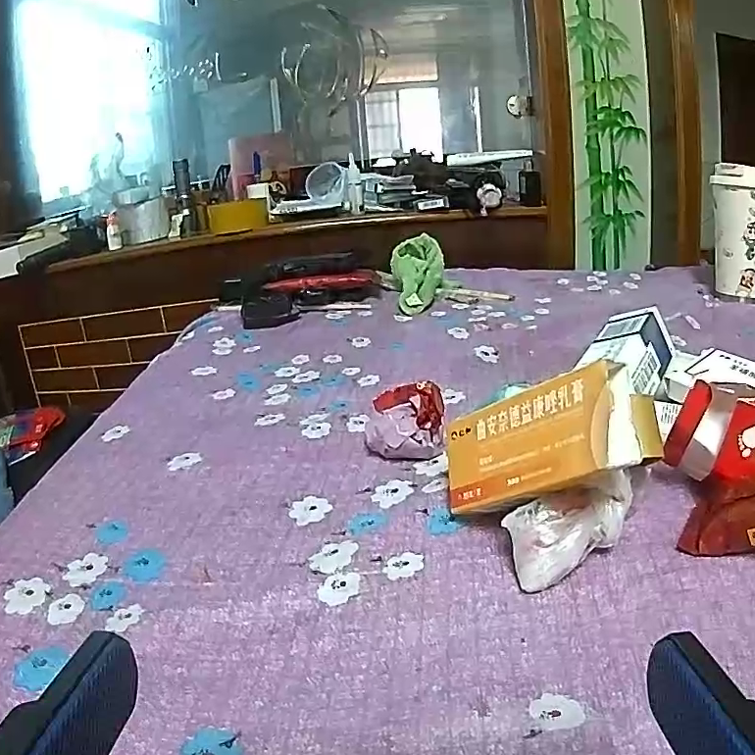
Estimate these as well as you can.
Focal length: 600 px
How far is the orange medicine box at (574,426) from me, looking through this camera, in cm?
22.9
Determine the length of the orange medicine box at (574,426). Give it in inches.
4.2
